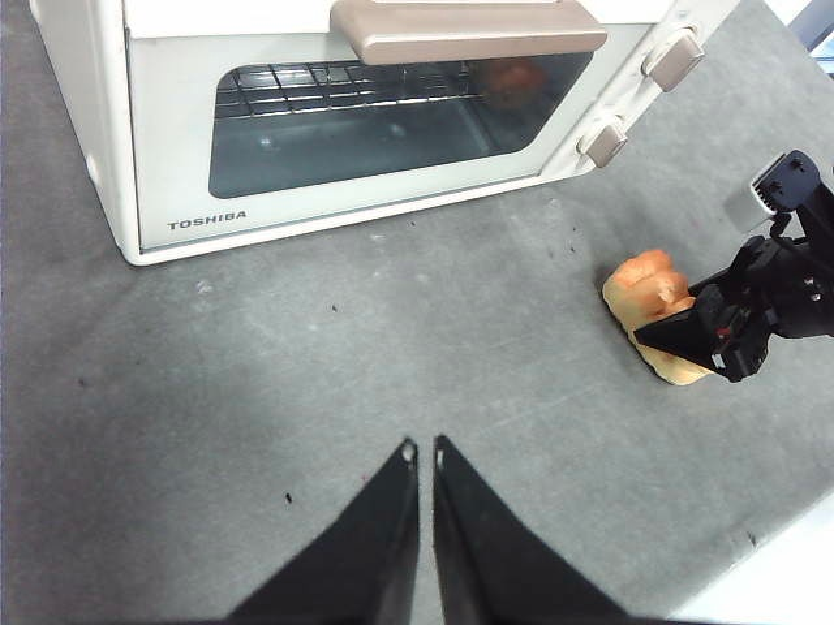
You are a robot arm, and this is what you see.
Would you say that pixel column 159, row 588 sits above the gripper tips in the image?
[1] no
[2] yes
1
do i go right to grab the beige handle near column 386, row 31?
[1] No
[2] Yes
1
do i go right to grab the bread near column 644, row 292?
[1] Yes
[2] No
1
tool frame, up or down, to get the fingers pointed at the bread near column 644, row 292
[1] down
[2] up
1
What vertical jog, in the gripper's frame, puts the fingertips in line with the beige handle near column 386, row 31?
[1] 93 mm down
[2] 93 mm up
2
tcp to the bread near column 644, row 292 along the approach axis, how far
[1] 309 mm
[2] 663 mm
1
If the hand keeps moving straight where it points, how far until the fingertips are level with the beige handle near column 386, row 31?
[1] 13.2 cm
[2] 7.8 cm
1
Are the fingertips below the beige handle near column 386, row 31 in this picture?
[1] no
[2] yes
2
